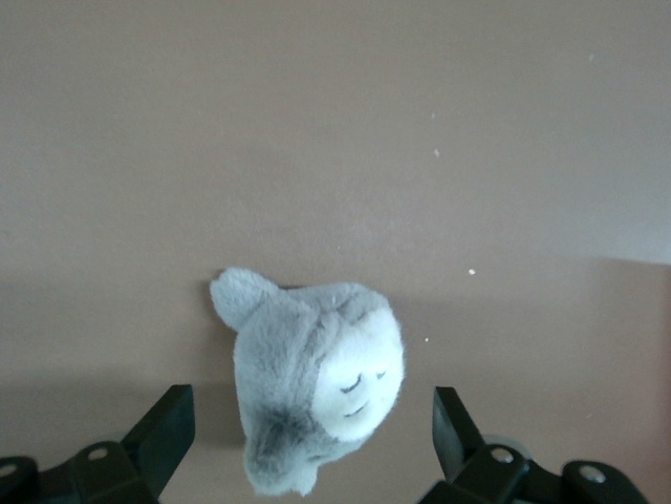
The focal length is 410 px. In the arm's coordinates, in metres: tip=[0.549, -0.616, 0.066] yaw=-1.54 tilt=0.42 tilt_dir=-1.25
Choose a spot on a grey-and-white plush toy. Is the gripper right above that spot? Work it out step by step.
Grey-and-white plush toy: at (318, 354)
Going straight down, the gripper lands at: (313, 410)
Error right in the image ≈ 0.002 m
Error up in the image ≈ 0.023 m
Image right, in the arm's axes = (cos(yaw), sin(yaw)) = (cos(-1.54), sin(-1.54)) = (0.031, -1.000)
Image up, in the arm's axes = (-sin(yaw), cos(yaw)) = (1.000, 0.031)
Move = error right * image right + error up * image up = 0.002 * (0.031, -1.000) + 0.023 * (1.000, 0.031) = (0.023, -0.001) m
Goal = tip + move = (0.549, -0.616) + (0.023, -0.001) = (0.572, -0.617) m
Length of the move = sqrt(0.023^2 + (-0.001)^2) = 0.023 m
Lined up (within 0.02 m)? 0.023 >= 0.02, so no
